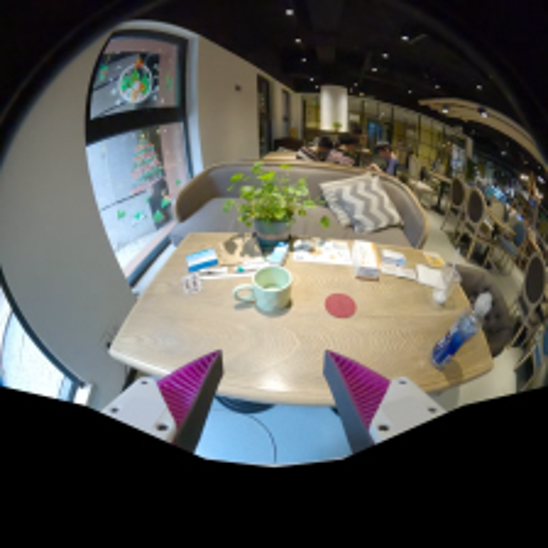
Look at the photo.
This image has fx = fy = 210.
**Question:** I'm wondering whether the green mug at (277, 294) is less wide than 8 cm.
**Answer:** No

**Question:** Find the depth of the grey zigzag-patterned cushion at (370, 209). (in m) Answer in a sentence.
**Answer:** In this image, the depth of the grey zigzag-patterned cushion at (370, 209) is roughly 1.362 m.

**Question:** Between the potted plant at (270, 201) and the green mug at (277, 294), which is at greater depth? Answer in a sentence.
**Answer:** Of the two, the potted plant at (270, 201) and the green mug at (277, 294), the farther is the potted plant.

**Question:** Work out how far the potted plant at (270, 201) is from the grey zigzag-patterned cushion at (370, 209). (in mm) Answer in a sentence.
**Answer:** The distance of the potted plant at (270, 201) from the grey zigzag-patterned cushion at (370, 209) is about 1003 mm.

